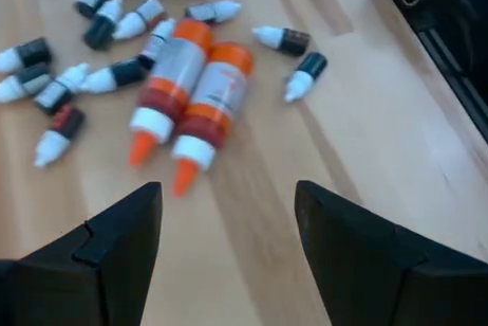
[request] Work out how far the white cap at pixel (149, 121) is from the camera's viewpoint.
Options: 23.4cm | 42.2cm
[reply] 23.4cm
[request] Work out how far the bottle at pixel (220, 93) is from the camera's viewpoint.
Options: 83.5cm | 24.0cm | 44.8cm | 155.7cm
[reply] 24.0cm
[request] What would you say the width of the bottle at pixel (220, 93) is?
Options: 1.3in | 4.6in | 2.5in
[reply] 1.3in
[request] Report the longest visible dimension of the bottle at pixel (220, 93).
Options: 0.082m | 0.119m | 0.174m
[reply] 0.119m
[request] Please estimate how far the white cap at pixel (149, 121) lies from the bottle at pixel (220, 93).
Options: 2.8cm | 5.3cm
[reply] 5.3cm
